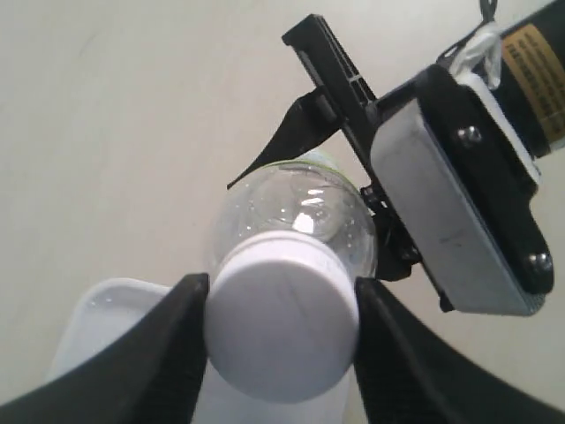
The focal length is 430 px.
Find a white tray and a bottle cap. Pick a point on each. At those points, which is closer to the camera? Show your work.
White tray: at (110, 308), depth ≈ 30.5 cm
Bottle cap: at (281, 296), depth ≈ 10.2 cm
Comparison: 10.2 < 30.5
Closer to the camera: bottle cap
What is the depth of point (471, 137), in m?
0.131
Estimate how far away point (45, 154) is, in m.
0.343
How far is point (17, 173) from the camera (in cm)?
33.8
